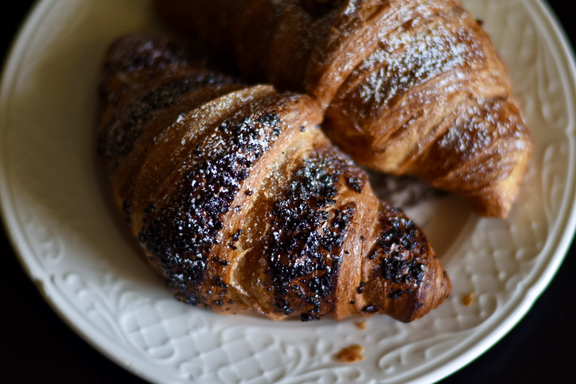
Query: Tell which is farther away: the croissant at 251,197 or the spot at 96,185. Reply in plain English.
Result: Between the croissant at 251,197 and the spot at 96,185, the more distant from the lens is the spot at 96,185.
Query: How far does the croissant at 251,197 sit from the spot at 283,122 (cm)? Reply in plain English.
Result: The estimated distance from the croissant at 251,197 to the spot at 283,122 is 3 centimeters.
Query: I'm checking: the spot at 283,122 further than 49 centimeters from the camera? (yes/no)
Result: no
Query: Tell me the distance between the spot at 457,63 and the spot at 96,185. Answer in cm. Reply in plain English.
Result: distance from the spot at 457,63 to the spot at 96,185 is roughly 15 centimeters
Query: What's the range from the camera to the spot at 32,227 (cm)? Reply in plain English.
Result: The camera depth at the spot at 32,227 is 24 centimeters.
